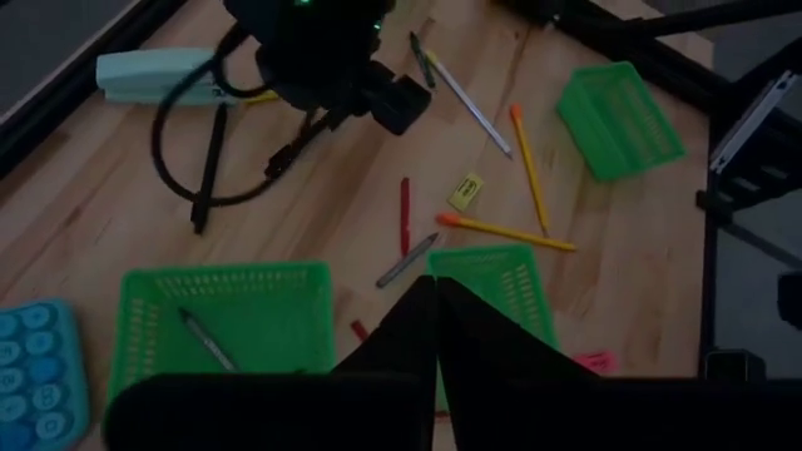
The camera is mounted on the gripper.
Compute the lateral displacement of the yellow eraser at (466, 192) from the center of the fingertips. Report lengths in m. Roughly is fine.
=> right: 0.06 metres
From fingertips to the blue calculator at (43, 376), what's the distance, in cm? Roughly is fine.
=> 33 centimetres
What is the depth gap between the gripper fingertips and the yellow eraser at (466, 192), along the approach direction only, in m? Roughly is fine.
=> 0.36 metres
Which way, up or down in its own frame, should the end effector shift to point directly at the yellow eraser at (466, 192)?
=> down
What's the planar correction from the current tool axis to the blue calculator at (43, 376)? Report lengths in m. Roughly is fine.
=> left: 0.27 metres, down: 0.14 metres
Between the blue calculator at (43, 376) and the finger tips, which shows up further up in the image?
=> the finger tips
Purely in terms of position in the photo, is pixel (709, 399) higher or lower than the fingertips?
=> lower
